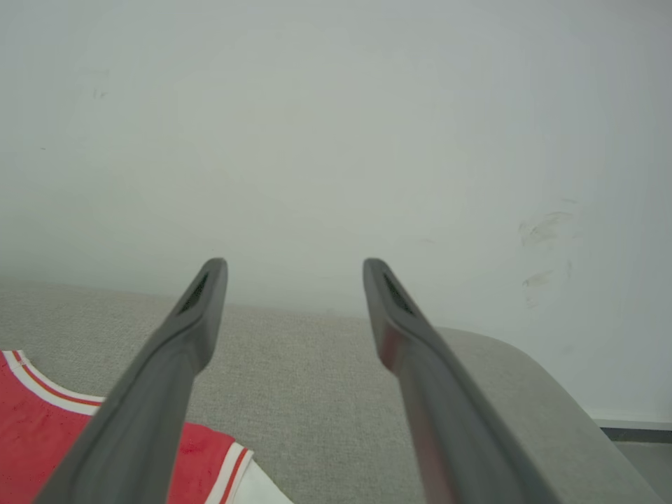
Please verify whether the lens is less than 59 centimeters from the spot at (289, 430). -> yes
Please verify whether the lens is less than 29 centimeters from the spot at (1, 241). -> no
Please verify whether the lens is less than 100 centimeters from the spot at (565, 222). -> yes
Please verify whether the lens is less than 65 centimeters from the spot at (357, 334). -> yes
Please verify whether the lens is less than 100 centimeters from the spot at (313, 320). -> yes
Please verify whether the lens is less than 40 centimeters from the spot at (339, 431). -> yes
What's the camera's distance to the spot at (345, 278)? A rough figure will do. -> roughly 62 centimeters
